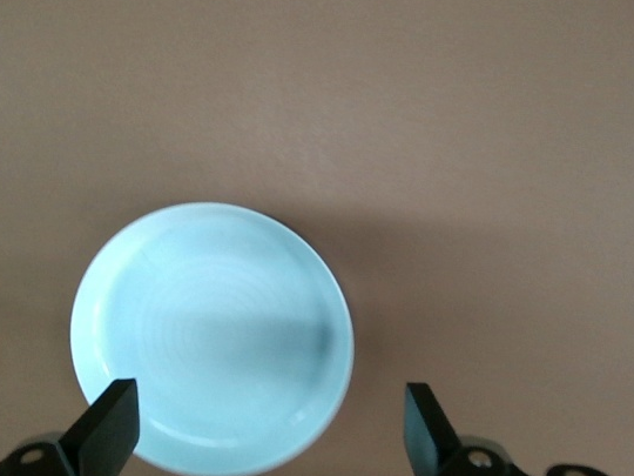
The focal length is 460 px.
* **the plate near <211, 339> distance to camera:** 12.2 inches
* **depth at the surface at <230, 4>:** 11.2 inches
* **the surface at <620, 410> z distance from camera:** 12.4 inches
* **distance from camera to the surface at <385, 240>:** 11.9 inches
* **the plate near <211, 339> ↔ the surface at <223, 259> distance:** 2.2 inches
* **d(the surface at <595, 208>, the surface at <230, 4>):** 10.6 inches
* **camera-to-surface at <169, 468> distance:** 12.2 inches
